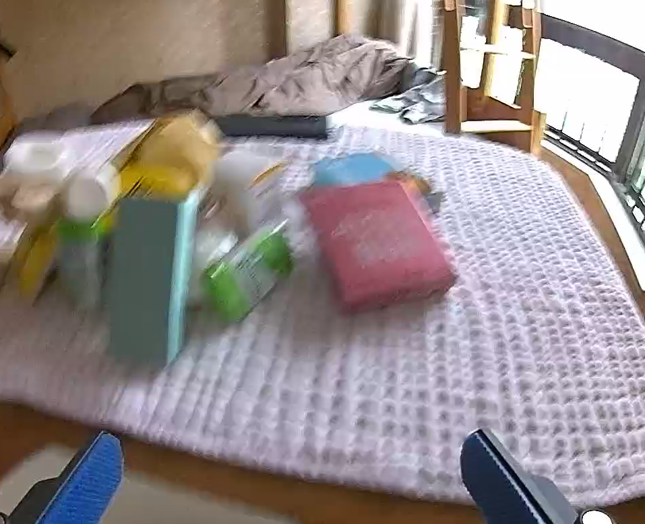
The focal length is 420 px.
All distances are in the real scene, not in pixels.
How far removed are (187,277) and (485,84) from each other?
169.3cm

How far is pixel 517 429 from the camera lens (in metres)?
0.188

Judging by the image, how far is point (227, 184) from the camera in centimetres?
25.5

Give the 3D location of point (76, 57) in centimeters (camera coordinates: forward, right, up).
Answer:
(187.5, -135.2, 123.4)

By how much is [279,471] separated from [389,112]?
1842 mm

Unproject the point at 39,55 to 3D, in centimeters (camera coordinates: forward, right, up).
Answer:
(173.4, -152.9, 124.2)

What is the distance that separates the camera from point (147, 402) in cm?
19.5

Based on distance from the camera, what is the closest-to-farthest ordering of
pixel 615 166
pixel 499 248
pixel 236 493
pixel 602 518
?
pixel 602 518, pixel 236 493, pixel 499 248, pixel 615 166

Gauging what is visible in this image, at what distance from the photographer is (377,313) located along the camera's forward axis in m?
0.251

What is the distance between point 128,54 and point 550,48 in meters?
2.336

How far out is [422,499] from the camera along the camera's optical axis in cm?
16.3

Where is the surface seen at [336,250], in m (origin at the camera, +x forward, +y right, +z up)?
(0.251, 0.008, 0.007)

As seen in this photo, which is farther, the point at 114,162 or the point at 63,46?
the point at 63,46

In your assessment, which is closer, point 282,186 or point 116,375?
point 116,375

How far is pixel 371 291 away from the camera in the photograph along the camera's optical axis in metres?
0.236

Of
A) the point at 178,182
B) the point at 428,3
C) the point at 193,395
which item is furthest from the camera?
the point at 428,3

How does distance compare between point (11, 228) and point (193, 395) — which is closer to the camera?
point (193, 395)

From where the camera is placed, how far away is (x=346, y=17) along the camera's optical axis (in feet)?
7.683

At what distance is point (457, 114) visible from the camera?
121.2 cm

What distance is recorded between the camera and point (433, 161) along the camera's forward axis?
434mm

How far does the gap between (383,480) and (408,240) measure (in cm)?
14.8

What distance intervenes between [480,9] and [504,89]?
1.833 ft

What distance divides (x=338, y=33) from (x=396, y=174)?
2496 millimetres
